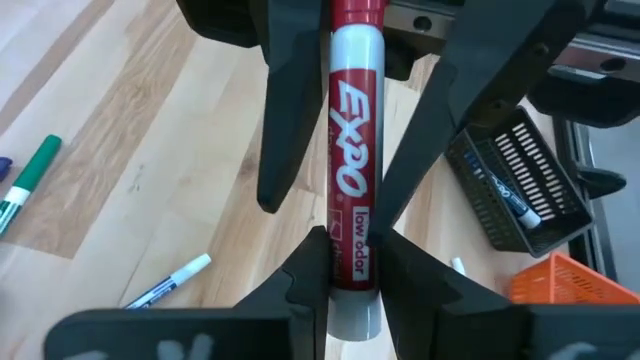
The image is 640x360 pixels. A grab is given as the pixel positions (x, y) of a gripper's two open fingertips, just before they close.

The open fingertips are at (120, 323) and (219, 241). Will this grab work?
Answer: Yes

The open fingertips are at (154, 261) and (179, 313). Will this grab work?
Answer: Yes

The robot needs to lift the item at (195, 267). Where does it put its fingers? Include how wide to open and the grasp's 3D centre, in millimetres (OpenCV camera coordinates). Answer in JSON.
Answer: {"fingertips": [[163, 264], [187, 298]], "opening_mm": 32, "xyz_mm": [-112, 77, 248]}

